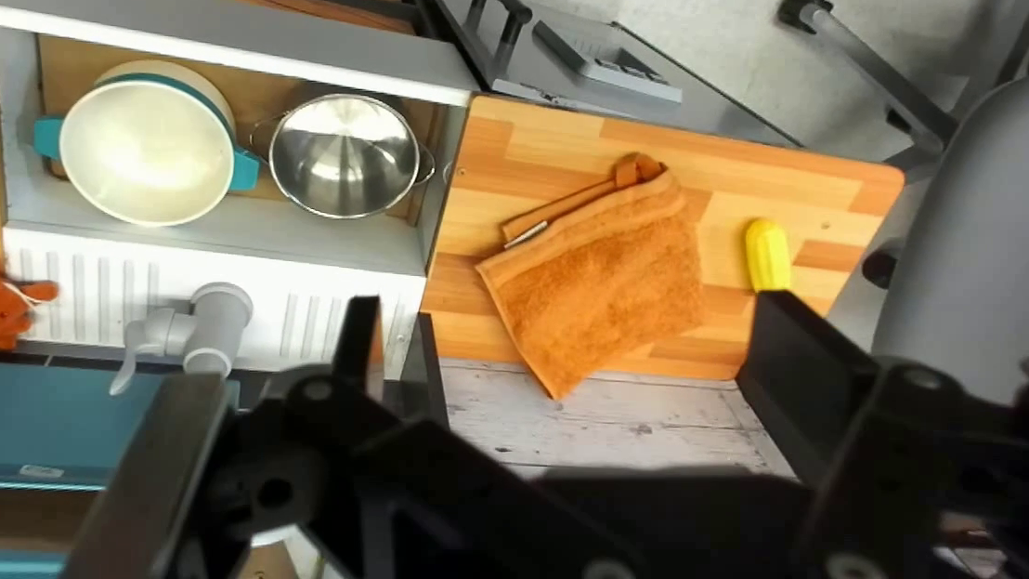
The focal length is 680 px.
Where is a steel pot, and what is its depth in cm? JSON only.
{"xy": [344, 157], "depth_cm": 59.3}
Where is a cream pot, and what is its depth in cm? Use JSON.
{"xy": [147, 151], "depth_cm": 56.7}
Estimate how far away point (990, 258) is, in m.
0.776
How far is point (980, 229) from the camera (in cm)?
77.4
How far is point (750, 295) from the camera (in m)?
0.636
